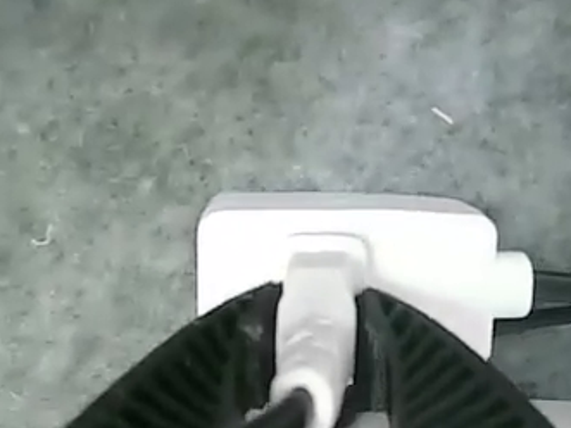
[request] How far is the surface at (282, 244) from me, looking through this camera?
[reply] Close to 13.0cm.
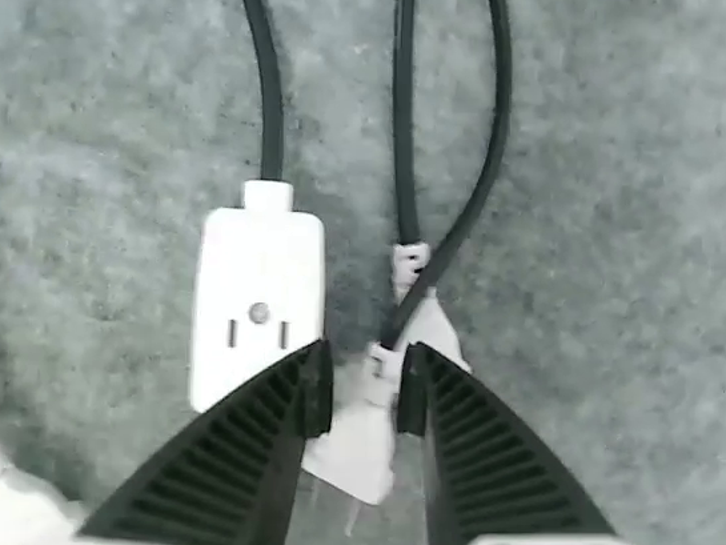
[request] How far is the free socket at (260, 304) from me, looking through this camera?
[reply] Close to 14.6cm.
